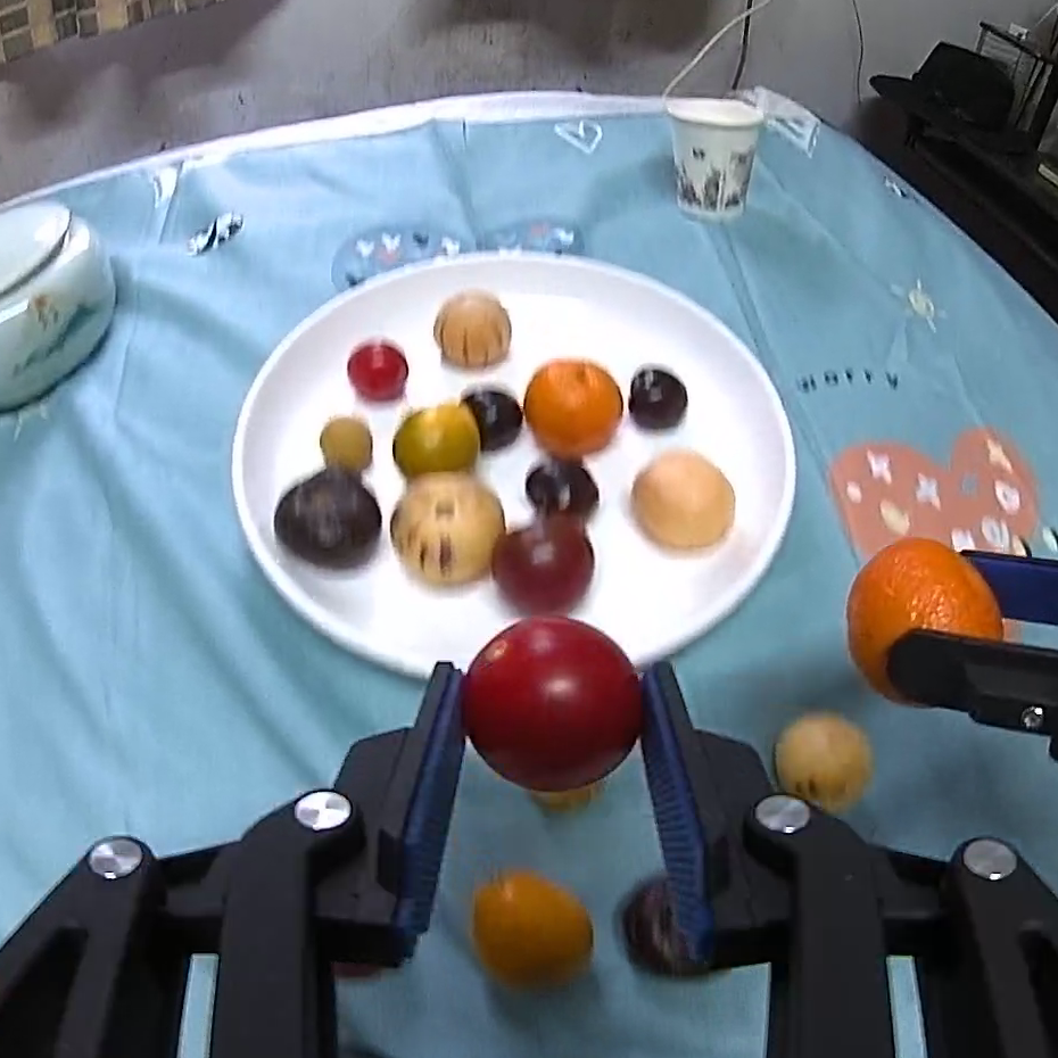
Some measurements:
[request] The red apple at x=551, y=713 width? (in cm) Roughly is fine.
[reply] 3 cm
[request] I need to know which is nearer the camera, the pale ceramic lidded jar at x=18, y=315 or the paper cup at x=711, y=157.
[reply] the pale ceramic lidded jar
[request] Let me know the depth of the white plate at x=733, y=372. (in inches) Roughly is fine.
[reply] 13 in
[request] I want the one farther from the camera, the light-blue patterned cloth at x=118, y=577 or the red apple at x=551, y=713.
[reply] the light-blue patterned cloth
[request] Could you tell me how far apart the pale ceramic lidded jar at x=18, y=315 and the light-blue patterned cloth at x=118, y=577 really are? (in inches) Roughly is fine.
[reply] 7 in
